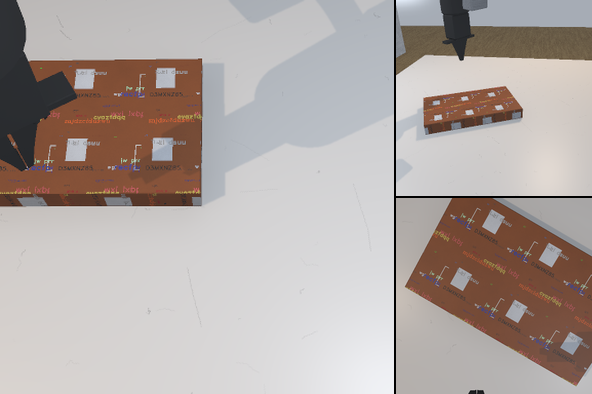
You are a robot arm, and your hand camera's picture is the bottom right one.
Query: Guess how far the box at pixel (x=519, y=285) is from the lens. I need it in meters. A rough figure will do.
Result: 0.21
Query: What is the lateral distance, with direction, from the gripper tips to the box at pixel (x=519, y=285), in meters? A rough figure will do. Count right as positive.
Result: +0.04
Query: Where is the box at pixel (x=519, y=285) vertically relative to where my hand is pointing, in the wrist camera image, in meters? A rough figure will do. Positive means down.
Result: -0.07
